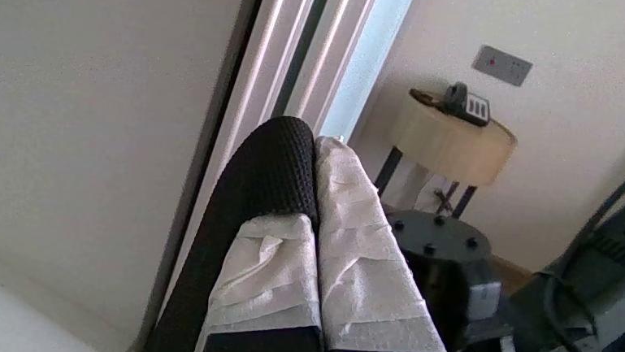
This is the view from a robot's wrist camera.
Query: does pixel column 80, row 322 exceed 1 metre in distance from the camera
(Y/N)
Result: N
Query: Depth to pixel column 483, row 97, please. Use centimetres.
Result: ~210.3 centimetres
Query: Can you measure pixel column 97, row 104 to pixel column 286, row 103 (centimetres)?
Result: ~19.4 centimetres
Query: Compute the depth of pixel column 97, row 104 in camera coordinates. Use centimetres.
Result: ~48.4 centimetres
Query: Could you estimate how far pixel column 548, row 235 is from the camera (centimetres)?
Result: ~228.4 centimetres
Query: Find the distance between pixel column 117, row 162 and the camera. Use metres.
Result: ~0.504 metres
